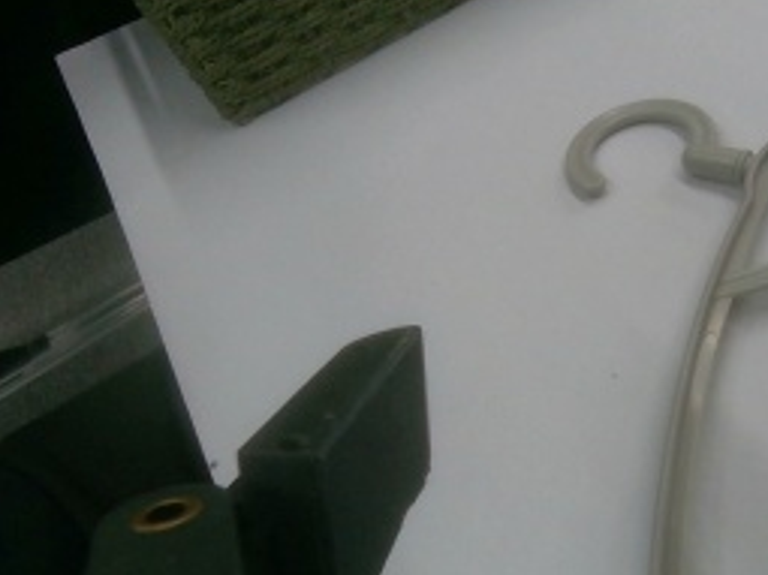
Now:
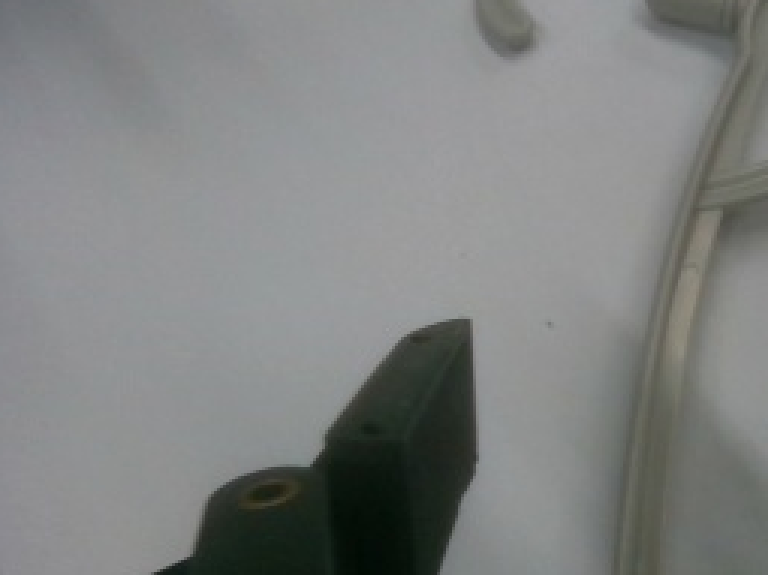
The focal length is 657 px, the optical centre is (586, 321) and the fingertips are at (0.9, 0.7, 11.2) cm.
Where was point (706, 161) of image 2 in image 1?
[721, 266]
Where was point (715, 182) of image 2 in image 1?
[728, 280]
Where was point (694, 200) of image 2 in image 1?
[712, 292]
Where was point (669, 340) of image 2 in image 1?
[694, 383]
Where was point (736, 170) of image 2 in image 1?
[744, 271]
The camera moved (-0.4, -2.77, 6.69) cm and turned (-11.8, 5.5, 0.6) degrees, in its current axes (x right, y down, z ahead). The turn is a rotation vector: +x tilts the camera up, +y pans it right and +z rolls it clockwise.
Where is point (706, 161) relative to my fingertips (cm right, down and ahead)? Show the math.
In image 1: (721, 266)
Lens distortion: small
Without the rotation = (721, 266) rotated by (11.8, -5.5, -0.6) degrees = (659, 126)
Shift in x = 659 - 706 = -47 px
Pixels from centre = 659 - 586 = 73 px
Depth = (focal length * move right - pixels from centre * move ahead) / shift = (657 * (-0.4) - 73 * 6.69) / (-47) = (-262.8 - 488.37) / (-47) = -751.17 / (-47) = 16.0 cm
Right of the camera = (x - centre x) * depth / focal length = (706 - 586) * 16.0 / 657 = 2.9 cm
Down from the camera = (y - centre y) * depth / focal length = (161 - 321) * 16.0 / 657 = -3.9 cm
From the fingertips = (right, down, depth) - fingertips = (2.9, -3.9, 16.0) - (0.9, 0.7, 11.2) = (2.0, -4.6, 4.8) cm
Is that point where the fingertips would close? no
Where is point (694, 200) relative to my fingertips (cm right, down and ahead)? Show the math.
In image 1: (712, 292)
Lens distortion: small
Without the rotation = (712, 292) rotated by (11.8, -5.5, -0.6) degrees = (649, 153)
Shift in y = 153 - 200 = -47 px
Pixels from centre = 153 - 321 = -168 px
Depth = (focal length * move down - pixels from centre * move ahead) / shift = (657 * (-2.77) - (-168) * 6.69) / (-47) = (-1819.89 - (-1123.92)) / (-47) = -695.97 / (-47) = 14.8 cm
Right of the camera = (x - centre x) * depth / focal length = (694 - 586) * 14.8 / 657 = 2.4 cm
Down from the camera = (y - centre y) * depth / focal length = (200 - 321) * 14.8 / 657 = -2.7 cm
From the fingertips = (right, down, depth) - fingertips = (2.4, -2.7, 14.8) - (0.9, 0.7, 11.2) = (1.5, -3.4, 3.6) cm
Is that point where the fingertips would close? no
